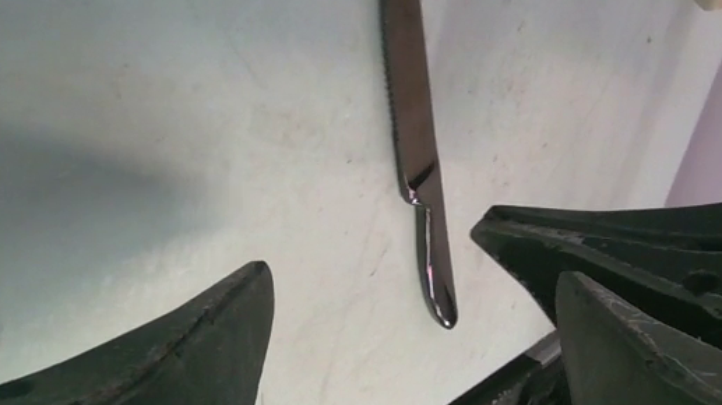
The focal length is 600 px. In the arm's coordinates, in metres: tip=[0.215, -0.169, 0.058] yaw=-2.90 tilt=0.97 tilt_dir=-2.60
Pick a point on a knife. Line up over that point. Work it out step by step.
Knife: pixel (407, 74)
Where the gripper would land: (269, 211)
Gap right in the picture ≈ 0.063 m
Gap up in the picture ≈ 0.021 m
Picture right, in the arm's axes = (cos(yaw), sin(yaw)) = (cos(-2.90), sin(-2.90)) = (-0.971, -0.239)
Picture up, in the arm's axes = (-sin(yaw), cos(yaw)) = (0.239, -0.971)
Move = gap right × picture right + gap up × picture up = 0.063 × (-0.971, -0.239) + 0.021 × (0.239, -0.971) = (-0.056, -0.035) m
New position = tip + move = (0.215, -0.169) + (-0.056, -0.035) = (0.159, -0.204) m
Length of the move = √((-0.056)² + (-0.035)²) = 0.066 m
Lined up already (within 0.02 m)? 0.066 ≥ 0.02, so no
